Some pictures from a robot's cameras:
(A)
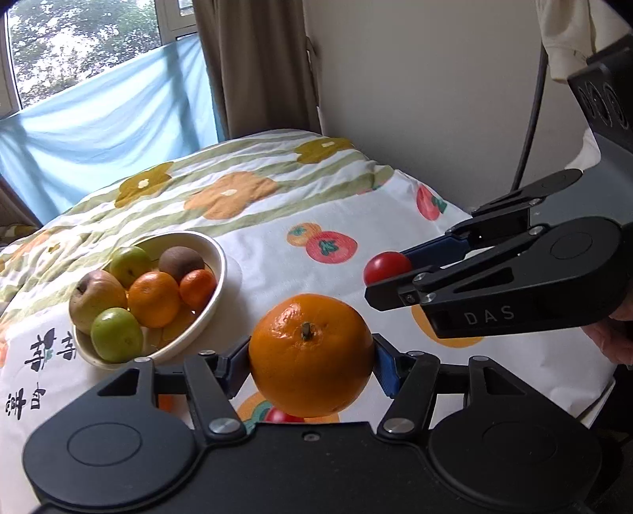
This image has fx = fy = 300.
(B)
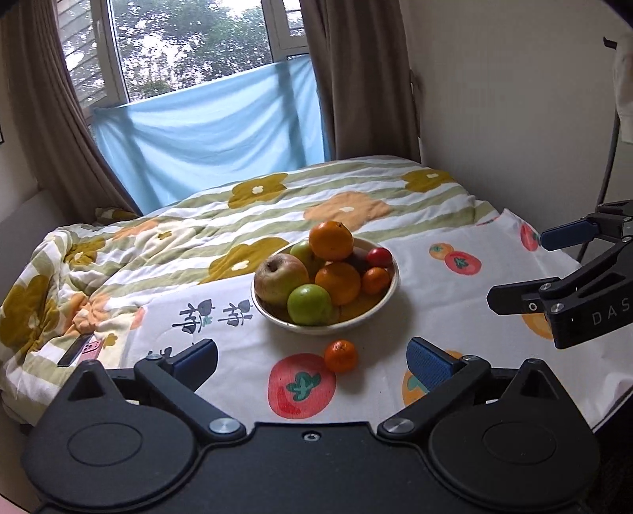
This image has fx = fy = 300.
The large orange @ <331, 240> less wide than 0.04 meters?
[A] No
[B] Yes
[A] No
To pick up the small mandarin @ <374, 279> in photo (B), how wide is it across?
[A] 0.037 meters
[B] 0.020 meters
[A] 0.037 meters
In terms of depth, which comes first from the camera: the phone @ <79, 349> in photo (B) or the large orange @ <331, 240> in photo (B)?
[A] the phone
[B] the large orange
[B] the large orange
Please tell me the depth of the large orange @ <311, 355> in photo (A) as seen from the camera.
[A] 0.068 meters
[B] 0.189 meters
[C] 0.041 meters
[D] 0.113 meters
[D] 0.113 meters
